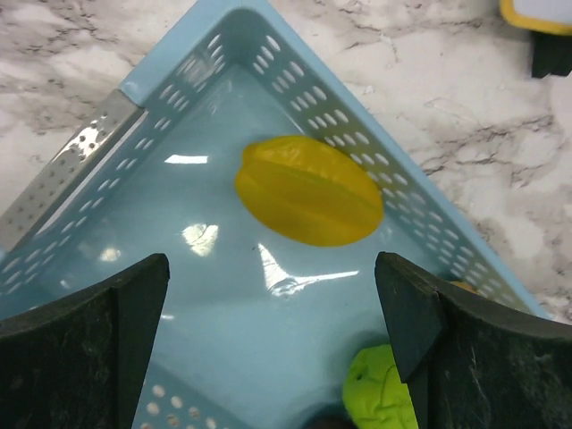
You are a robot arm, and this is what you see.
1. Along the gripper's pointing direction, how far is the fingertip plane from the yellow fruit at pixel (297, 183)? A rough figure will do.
roughly 6 cm
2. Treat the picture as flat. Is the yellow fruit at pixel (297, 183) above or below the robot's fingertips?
above
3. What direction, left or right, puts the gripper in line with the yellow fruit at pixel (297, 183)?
right
